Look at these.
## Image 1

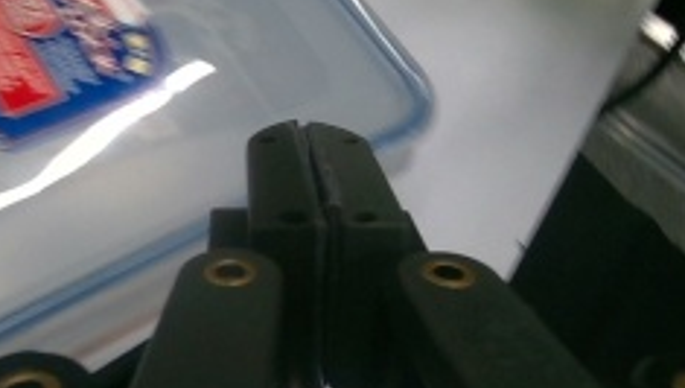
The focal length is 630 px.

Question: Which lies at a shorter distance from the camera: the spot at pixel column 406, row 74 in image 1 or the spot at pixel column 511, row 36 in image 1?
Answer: The spot at pixel column 406, row 74 in image 1

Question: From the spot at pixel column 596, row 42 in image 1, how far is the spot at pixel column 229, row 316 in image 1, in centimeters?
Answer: 33.7 centimeters

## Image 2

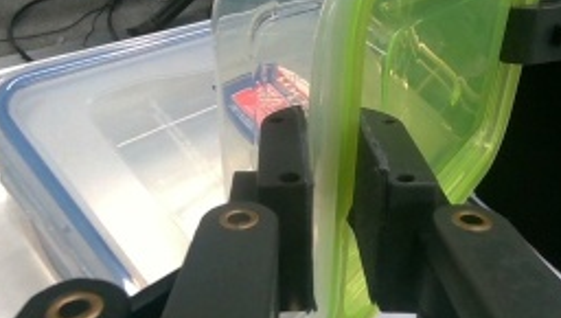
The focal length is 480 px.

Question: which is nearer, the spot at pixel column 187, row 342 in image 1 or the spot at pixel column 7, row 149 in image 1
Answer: The spot at pixel column 187, row 342 in image 1

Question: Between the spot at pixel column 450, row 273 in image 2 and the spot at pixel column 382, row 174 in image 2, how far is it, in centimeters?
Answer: 2.4 centimeters

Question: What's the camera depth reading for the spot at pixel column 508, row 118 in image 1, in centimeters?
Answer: 29.9 centimeters

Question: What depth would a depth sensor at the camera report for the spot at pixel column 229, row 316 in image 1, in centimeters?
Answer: 7.0 centimeters

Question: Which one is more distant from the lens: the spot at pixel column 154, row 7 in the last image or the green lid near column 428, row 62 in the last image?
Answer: The spot at pixel column 154, row 7 in the last image

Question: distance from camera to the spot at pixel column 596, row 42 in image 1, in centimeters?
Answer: 35.8 centimeters

